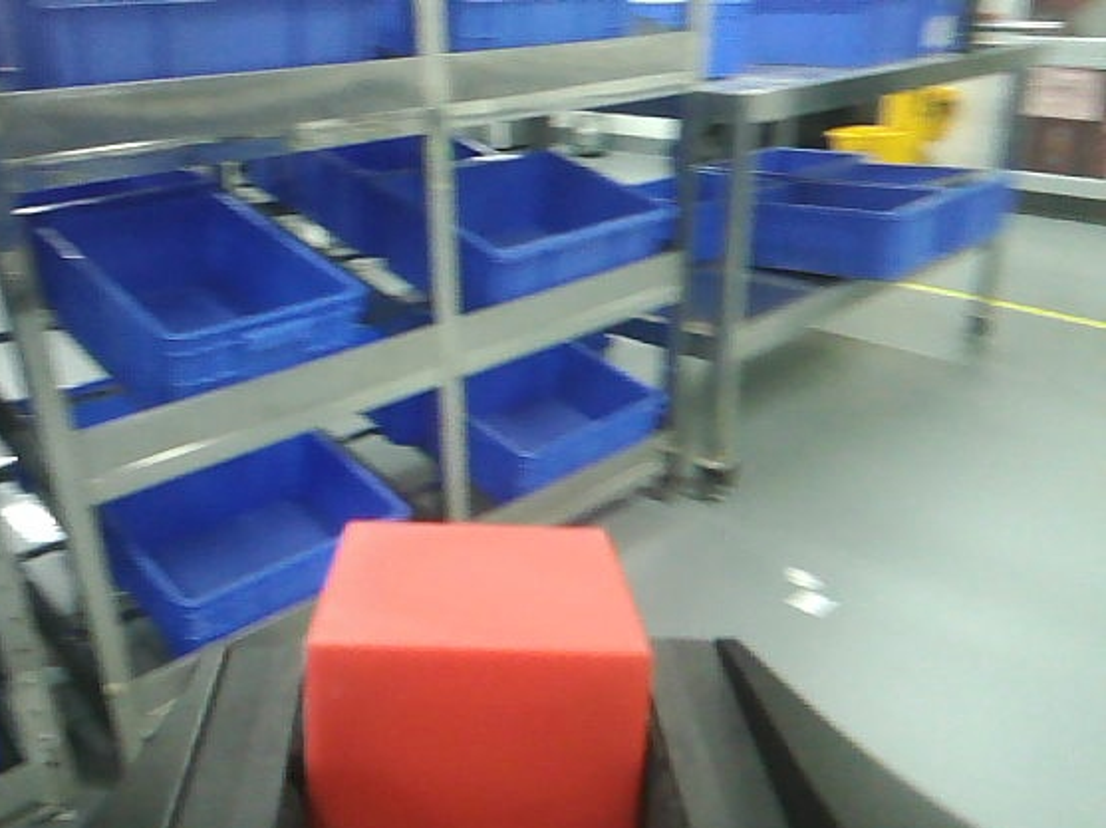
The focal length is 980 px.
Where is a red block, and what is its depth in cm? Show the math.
Position in the image: (475, 725)
Edge pixels: (305, 722), (648, 732)
Apparent span = sqrt((648 - 305)^2 + (732 - 722)^2) = 343 px
Physical span ≈ 3.3 cm
Depth = focal length * physical span / apparent span = 980 * 3.3 / 343 = 9.4 cm
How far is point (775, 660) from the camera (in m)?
1.68
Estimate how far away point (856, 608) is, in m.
1.82
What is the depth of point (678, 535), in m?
2.08
